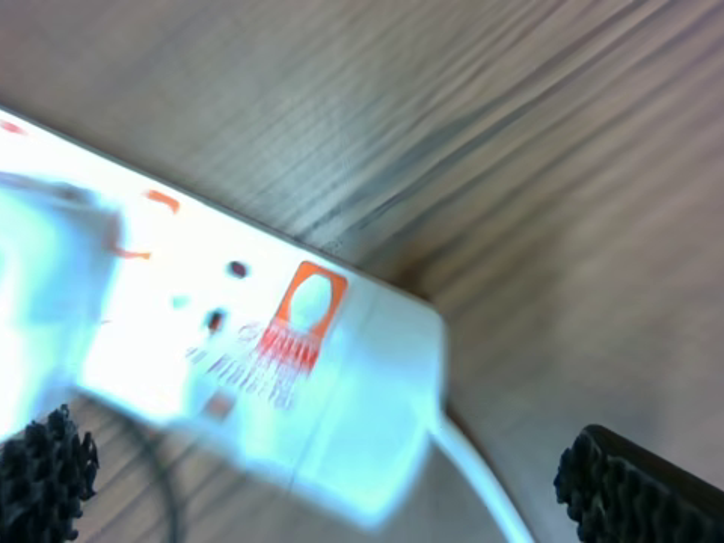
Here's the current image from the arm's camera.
<question>Should the jaws be shifted right to match up with the socket at (186, 326)?</question>
<answer>Nope.</answer>
<question>If I wanted my jaws lined up with the red switch marking at (305, 314), how far would I slide sideways? No need to be exact.</question>
<answer>Left by 1 cm.</answer>
<question>How far off is the socket at (186, 326) from whoever took this picture? No need to be exact.</question>
<answer>About 15 cm.</answer>
<question>Suppose you drive the end effector forward by 3 cm. Would you still come up short of the red switch marking at (305, 314)?</question>
<answer>Yep.</answer>
